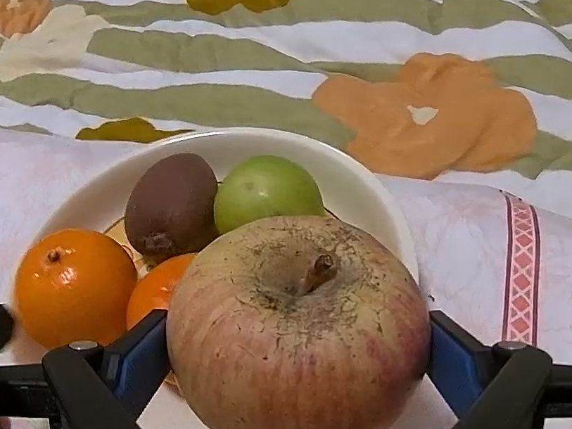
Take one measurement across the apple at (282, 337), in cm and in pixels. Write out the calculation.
Real size ≈ 6.1 cm
Endpoints: (166, 337), (429, 337)
Size in the image = 429 − 166 = 263 px
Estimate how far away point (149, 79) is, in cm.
76.0
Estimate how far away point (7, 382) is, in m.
0.079
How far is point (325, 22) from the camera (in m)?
0.747
